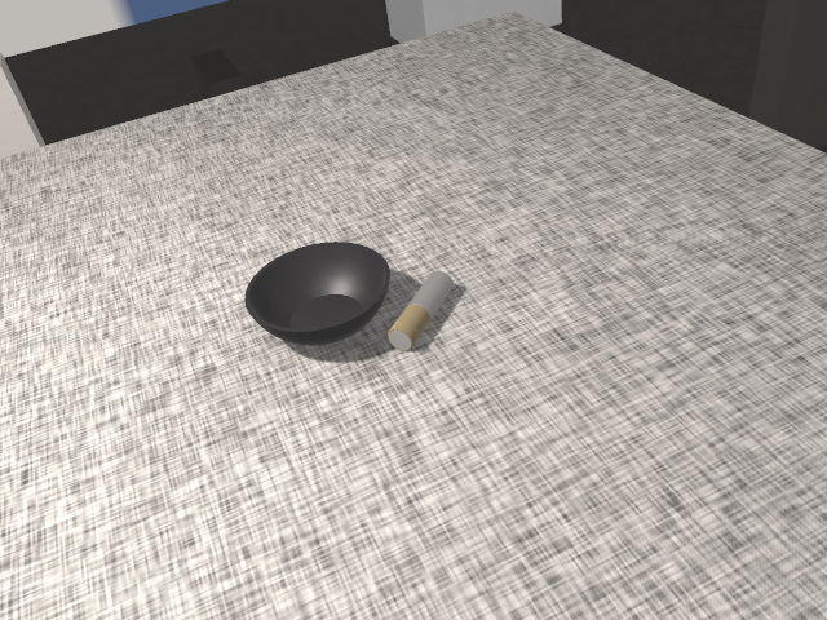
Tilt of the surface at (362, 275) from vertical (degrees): 36°
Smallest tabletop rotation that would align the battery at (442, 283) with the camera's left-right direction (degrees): 64°
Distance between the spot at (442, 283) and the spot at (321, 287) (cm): 9.0 cm
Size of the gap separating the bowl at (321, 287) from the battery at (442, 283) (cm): 1.3 cm
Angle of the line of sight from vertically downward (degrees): 52°
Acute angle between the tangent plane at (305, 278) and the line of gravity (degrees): 38°
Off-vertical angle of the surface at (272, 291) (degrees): 31°
